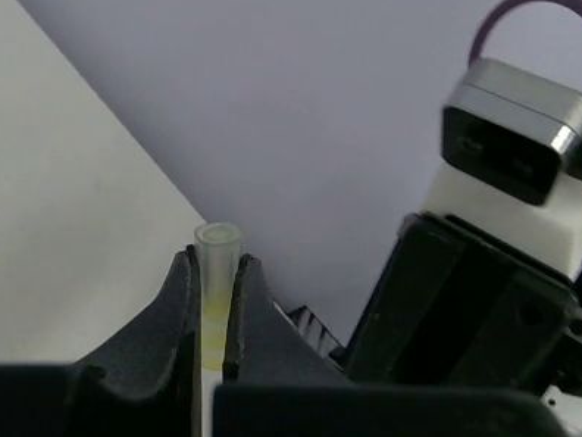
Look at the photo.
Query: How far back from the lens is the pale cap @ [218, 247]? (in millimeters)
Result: 139 mm
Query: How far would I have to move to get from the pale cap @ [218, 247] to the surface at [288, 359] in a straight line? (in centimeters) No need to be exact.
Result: 6 cm
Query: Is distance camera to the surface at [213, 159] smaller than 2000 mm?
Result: yes
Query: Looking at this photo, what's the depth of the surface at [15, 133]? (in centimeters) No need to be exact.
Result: 59 cm
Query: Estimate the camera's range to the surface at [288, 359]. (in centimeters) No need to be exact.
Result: 8 cm
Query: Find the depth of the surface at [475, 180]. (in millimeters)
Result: 219 mm
